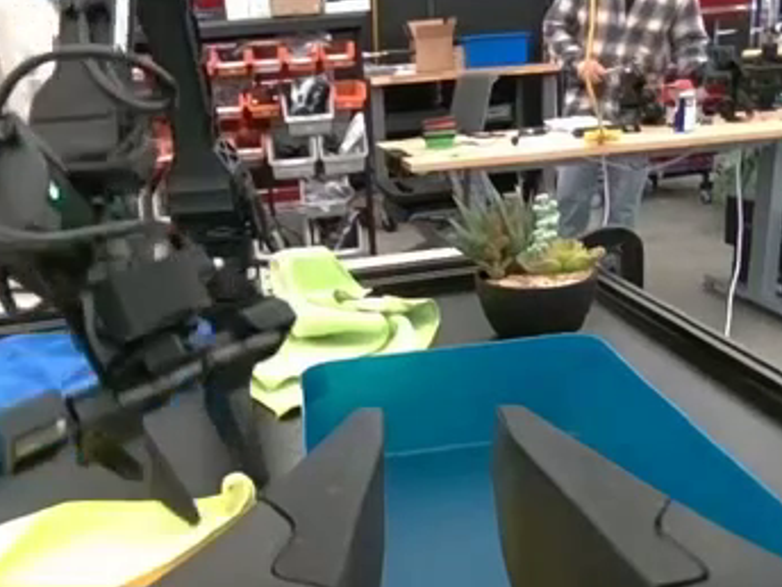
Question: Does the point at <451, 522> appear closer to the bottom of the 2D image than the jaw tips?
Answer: Yes

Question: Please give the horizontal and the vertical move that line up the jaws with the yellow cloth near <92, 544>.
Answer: 15.8 centimeters left, then 19.9 centimeters down

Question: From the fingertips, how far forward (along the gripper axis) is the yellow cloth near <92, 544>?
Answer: About 22.8 centimeters

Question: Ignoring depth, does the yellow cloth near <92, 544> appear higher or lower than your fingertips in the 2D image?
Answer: Lower

